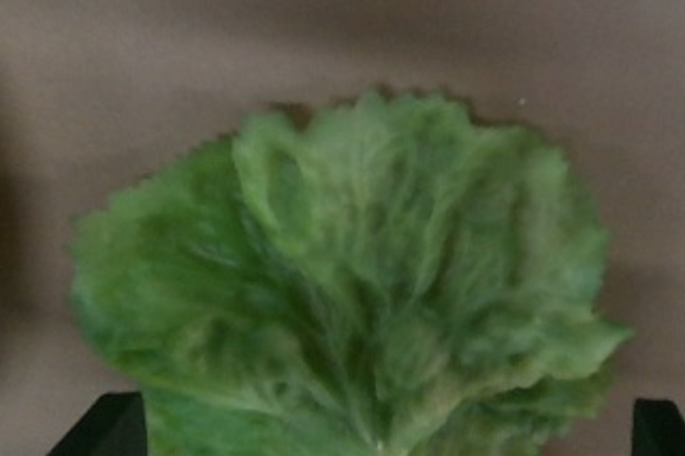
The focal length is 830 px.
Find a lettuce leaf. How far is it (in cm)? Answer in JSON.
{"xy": [363, 339], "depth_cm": 17.8}
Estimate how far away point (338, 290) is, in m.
0.17
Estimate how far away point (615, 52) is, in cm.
17.4
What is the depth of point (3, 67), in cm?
17.5
